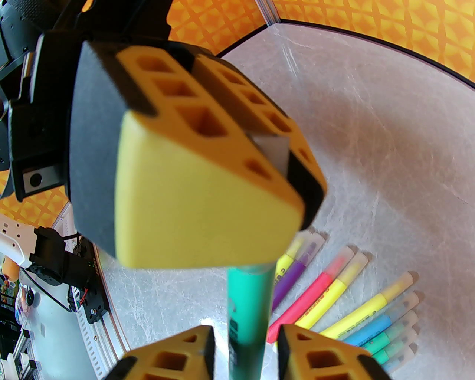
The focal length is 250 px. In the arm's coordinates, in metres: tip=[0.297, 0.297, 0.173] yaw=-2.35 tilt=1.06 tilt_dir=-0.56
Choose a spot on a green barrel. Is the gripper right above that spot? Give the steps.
Green barrel: at (249, 300)
Where the gripper would land: (245, 328)
Gap right in the picture ~ 0.011 m
Gap up in the picture ~ 0.007 m
Picture right, in the arm's axes = (cos(yaw), sin(yaw)) = (cos(-2.35), sin(-2.35)) = (-0.703, -0.711)
Picture up, in the arm's axes = (-sin(yaw), cos(yaw)) = (0.711, -0.703)
Move = gap right * picture right + gap up * picture up = 0.011 * (-0.703, -0.711) + 0.007 * (0.711, -0.703) = (-0.003, -0.013) m
Target = tip + move = (0.297, 0.297) + (-0.003, -0.013) = (0.294, 0.284) m
Distance to move = sqrt((-0.003)**2 + (-0.013)**2) = 0.013 m
Lined up (within 0.02 m)? 0.013 < 0.02, so yes
